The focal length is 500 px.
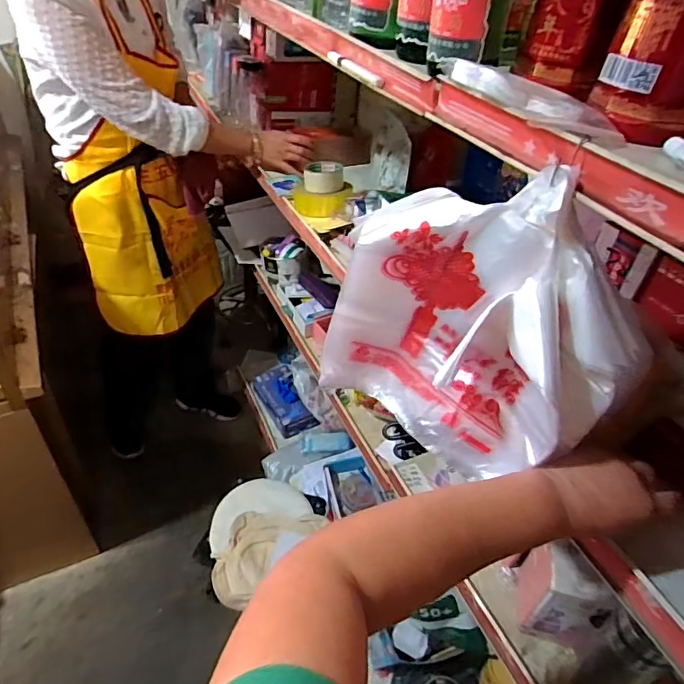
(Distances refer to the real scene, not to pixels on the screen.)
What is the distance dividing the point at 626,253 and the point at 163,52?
104.0cm

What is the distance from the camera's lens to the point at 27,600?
1.284m

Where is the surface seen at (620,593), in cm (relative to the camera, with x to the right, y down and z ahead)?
(24.9, 22.5, 45.0)

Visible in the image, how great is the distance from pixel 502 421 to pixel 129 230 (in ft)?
3.502

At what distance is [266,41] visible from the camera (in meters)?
1.278

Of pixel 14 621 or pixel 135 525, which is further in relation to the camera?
pixel 135 525

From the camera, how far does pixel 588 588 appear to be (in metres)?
0.578

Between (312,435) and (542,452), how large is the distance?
4.067ft

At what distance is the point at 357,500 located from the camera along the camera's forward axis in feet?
4.250

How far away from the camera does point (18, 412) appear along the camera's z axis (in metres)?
1.005

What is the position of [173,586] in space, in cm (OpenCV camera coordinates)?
(-46.2, 67.0, 137.1)

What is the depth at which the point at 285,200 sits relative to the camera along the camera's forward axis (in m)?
1.092

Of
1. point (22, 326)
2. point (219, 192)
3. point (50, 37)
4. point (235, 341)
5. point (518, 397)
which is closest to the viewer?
point (518, 397)

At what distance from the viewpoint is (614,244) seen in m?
0.532

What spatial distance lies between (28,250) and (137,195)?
16.11 inches

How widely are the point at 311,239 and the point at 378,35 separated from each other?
1.491 ft

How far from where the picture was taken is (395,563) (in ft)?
1.037

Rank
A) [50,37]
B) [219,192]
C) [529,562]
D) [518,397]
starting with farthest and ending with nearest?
1. [219,192]
2. [50,37]
3. [529,562]
4. [518,397]

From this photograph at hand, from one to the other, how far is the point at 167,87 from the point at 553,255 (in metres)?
0.999

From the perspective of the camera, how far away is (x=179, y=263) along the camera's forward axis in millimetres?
1385

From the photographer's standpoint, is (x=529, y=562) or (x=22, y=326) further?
(x=22, y=326)

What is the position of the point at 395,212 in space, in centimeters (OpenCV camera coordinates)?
(4.5, -10.8, 41.9)

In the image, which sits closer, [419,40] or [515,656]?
[419,40]
